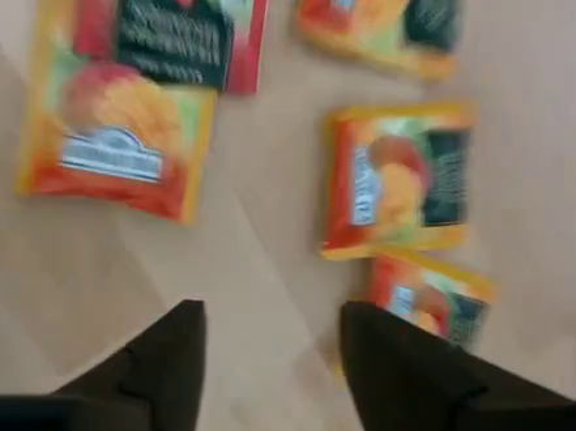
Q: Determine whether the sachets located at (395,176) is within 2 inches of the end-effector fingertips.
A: No.
